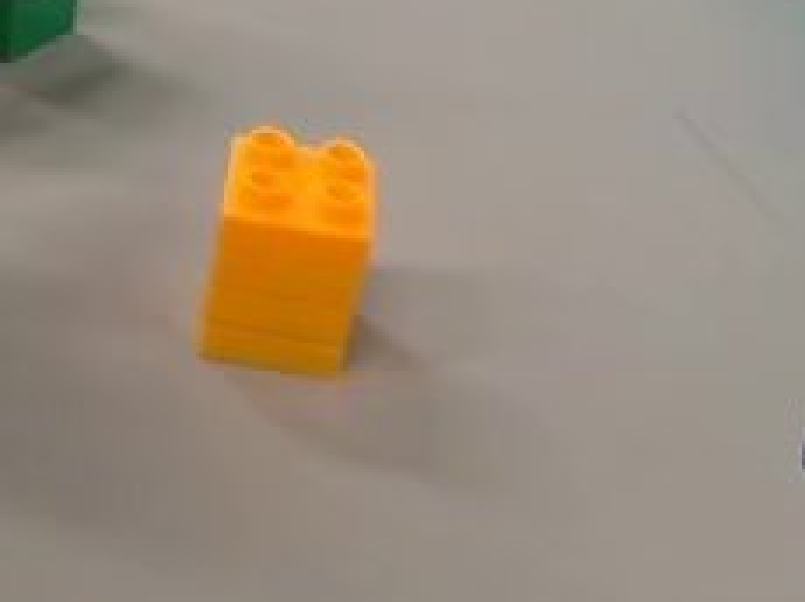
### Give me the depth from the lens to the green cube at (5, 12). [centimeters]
37cm

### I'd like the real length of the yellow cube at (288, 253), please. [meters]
0.05m

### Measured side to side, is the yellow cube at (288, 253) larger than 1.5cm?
yes

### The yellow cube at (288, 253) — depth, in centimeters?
28cm

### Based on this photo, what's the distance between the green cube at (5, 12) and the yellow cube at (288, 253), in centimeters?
13cm

